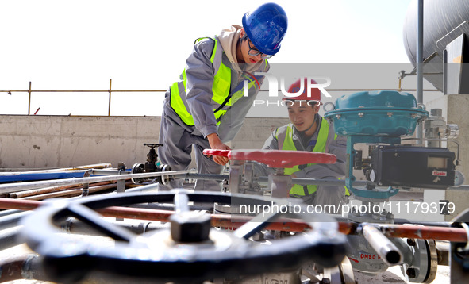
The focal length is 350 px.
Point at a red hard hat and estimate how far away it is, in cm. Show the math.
Position in the image: (305, 92)
Opposite edges: (288, 90), (320, 92)
Size in the image = sqrt((320 - 288)**2 + (92 - 90)**2) = 32 px
Physical size ~ 18.7 cm
Distance = focal length * physical size / size in the image = 350 * 18.7 / 32 = 204.5 cm
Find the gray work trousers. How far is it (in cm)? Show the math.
Position in the image: (182, 152)
Opposite edges: (161, 116), (211, 190)
Size in the image = sqrt((211 - 161)**2 + (190 - 116)**2) = 89 px
Physical size ~ 55.5 cm
Distance = focal length * physical size / size in the image = 350 * 55.5 / 89 = 218.3 cm
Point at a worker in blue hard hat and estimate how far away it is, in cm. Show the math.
Position in the image: (218, 92)
Opposite edges: (163, 189), (269, 3)
Size in the image = sqrt((269 - 163)**2 + (189 - 3)**2) = 214 px
Physical size ~ 114.7 cm
Distance = focal length * physical size / size in the image = 350 * 114.7 / 214 = 187.6 cm
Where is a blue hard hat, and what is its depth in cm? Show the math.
Position in the image: (266, 27)
Opposite edges: (266, 3), (267, 54)
Size in the image = sqrt((267 - 266)**2 + (54 - 3)**2) = 51 px
Physical size ~ 23.9 cm
Distance = focal length * physical size / size in the image = 350 * 23.9 / 51 = 164.0 cm
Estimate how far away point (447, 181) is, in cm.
119.0
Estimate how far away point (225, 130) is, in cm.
221.2
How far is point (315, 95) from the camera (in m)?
2.044
